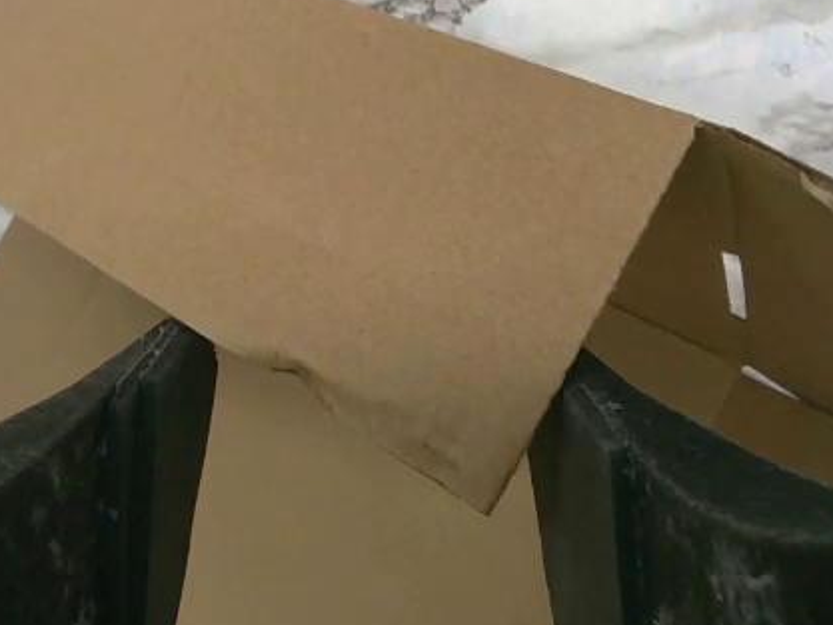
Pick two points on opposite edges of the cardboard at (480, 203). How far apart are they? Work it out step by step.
True size ~ 5.8 cm
Edge pixels: (397, 454), (527, 64)
Size in pixels = sqrt((527 - 397)**2 + (454 - 64)**2) = 411 px
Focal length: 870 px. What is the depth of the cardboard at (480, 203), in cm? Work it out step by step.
Distance = focal length * true size / size in pixels = 870 * 5.8 / 411 = 12.3 cm
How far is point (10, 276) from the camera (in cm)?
39.8
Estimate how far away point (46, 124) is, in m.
0.160
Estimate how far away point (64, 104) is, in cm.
16.0
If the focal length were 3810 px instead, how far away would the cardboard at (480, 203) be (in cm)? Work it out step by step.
Distance = focal length * true size / size in pixels = 3810 * 5.8 / 411 = 53.8 cm
